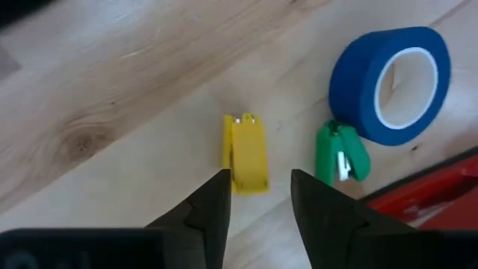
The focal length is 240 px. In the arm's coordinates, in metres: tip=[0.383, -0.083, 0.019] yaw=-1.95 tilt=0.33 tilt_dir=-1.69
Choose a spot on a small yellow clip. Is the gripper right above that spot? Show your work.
Small yellow clip: at (246, 152)
Where the gripper would land: (259, 175)
Gap right in the image ~ -0.005 m
Gap up in the image ~ 0.010 m
Image right, in the arm's axes = (cos(yaw), sin(yaw)) = (cos(-1.95), sin(-1.95)) = (-0.370, -0.929)
Image up, in the arm's axes = (-sin(yaw), cos(yaw)) = (0.929, -0.370)
Move = gap right * image right + gap up * image up = -0.005 * (-0.370, -0.929) + 0.010 * (0.929, -0.370) = (0.011, 0.001) m
New position = tip + move = (0.383, -0.083) + (0.011, 0.001) = (0.394, -0.082) m
Distance to move = sqrt(0.011**2 + 0.001**2) = 0.011 m
Lined up (within 0.02 m)? 0.011 < 0.02, so yes
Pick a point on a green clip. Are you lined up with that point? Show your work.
Green clip: at (341, 154)
Where the gripper would land: (259, 175)
Gap right in the image ~ 0.056 m
Gap up in the image ~ 0.001 m
Image right, in the arm's axes = (cos(yaw), sin(yaw)) = (cos(-1.95), sin(-1.95)) = (-0.370, -0.929)
Image up, in the arm's axes = (-sin(yaw), cos(yaw)) = (0.929, -0.370)
Move = gap right * image right + gap up * image up = 0.056 * (-0.370, -0.929) + 0.001 * (0.929, -0.370) = (-0.020, -0.052) m
New position = tip + move = (0.383, -0.083) + (-0.020, -0.052) = (0.363, -0.135) m
Distance to move = sqrt((-0.020)**2 + (-0.052)**2) = 0.056 m
Lined up (within 0.02 m)? 0.056 >= 0.02, so no
